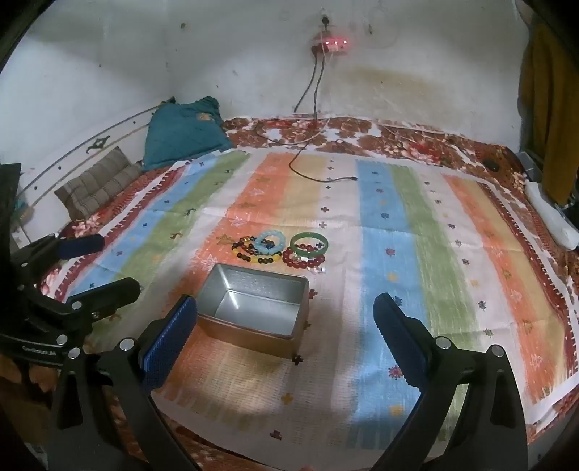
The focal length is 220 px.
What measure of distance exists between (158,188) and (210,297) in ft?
1.806

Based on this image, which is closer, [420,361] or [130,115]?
[420,361]

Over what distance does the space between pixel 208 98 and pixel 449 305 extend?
1.393m

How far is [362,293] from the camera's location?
337mm

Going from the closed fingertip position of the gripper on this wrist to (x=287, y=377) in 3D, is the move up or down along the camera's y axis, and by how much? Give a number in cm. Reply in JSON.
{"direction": "down", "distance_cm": 14.1}

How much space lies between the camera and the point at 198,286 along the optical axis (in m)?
0.359

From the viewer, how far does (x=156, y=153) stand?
803 millimetres

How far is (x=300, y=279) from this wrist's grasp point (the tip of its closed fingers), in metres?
0.165

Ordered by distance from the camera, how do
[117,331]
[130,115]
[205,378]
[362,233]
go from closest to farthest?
[205,378] → [117,331] → [362,233] → [130,115]

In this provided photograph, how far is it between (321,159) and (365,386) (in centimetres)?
67.8

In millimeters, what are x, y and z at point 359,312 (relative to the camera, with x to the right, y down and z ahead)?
(107, 113, 311)

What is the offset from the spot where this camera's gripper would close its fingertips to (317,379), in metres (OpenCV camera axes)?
(0.035, 0.142, 0.109)

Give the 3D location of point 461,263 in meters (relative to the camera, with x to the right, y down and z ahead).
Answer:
(0.363, 0.055, 0.363)

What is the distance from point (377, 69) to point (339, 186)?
723mm

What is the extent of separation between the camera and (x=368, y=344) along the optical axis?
0.271 meters

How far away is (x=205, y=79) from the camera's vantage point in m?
0.980

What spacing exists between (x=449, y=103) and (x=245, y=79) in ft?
3.504

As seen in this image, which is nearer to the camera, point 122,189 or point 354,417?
point 354,417

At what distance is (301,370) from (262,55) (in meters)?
1.251

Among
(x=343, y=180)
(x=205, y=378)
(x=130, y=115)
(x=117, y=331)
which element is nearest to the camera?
(x=205, y=378)

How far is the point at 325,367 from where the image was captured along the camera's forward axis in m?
0.250

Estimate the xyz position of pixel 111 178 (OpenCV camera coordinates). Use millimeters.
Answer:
(-723, -238, 673)

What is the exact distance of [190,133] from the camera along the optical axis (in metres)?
0.856

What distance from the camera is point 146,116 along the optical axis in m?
0.912

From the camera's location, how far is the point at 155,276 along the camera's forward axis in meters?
0.374

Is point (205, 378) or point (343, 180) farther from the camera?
point (343, 180)

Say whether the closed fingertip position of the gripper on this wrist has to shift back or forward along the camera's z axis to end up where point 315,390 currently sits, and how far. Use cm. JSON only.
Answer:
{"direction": "forward", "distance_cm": 9.6}
